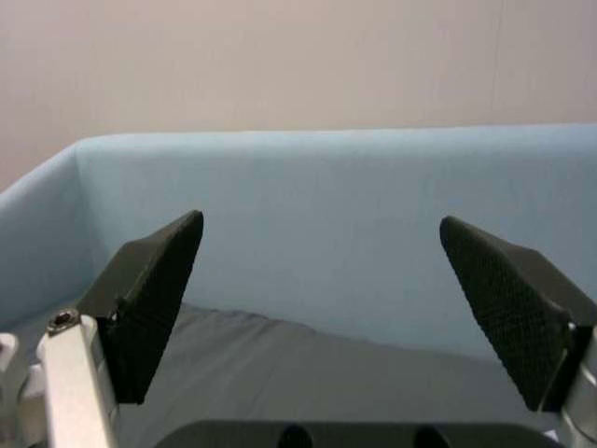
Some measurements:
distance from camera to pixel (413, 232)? 67 cm or so.
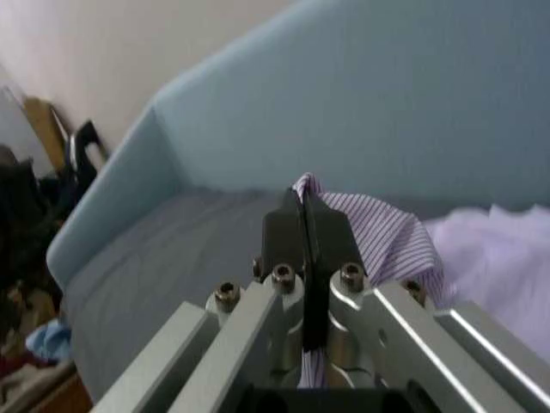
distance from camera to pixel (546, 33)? 39 cm or so.
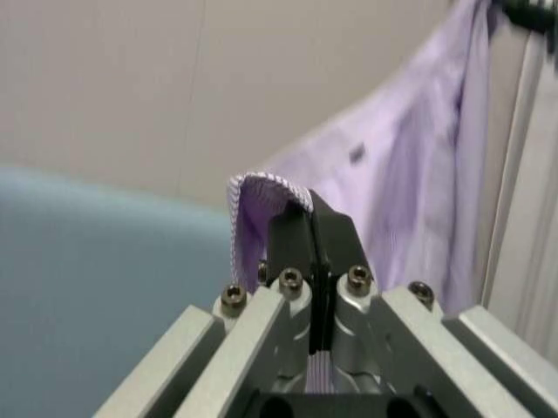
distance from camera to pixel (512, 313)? 97 cm or so.
